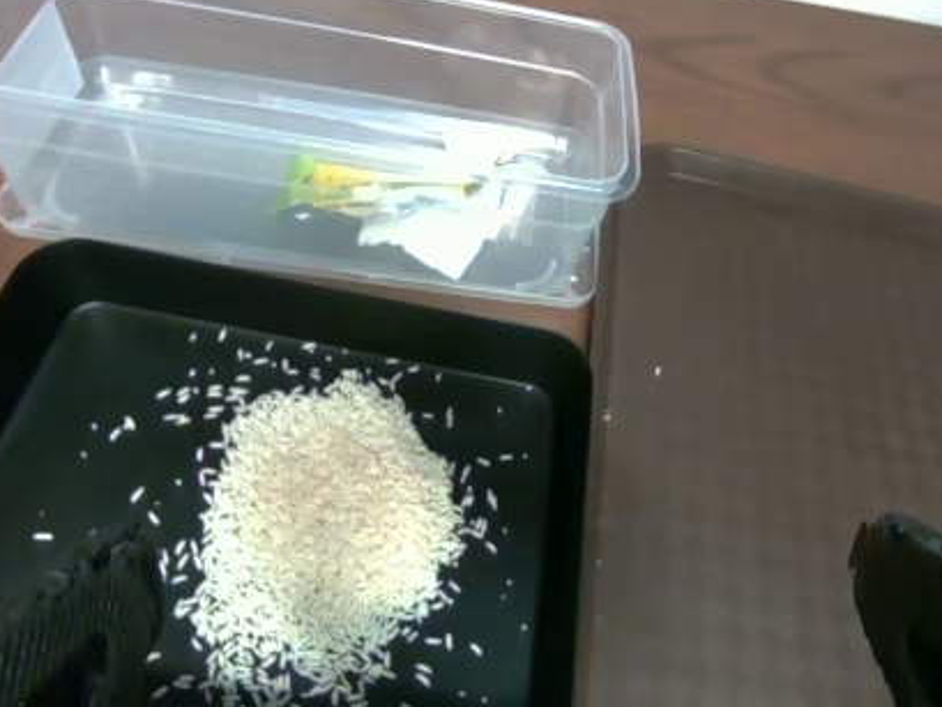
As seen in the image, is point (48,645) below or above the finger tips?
below

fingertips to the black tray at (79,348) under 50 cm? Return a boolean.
true

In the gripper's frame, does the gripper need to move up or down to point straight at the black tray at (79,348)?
down

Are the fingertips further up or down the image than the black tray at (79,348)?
down

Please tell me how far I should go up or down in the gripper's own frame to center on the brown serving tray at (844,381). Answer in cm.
down: 15.8

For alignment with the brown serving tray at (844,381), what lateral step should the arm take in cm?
right: 19.2

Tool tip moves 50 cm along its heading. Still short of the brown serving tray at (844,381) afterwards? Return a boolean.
false

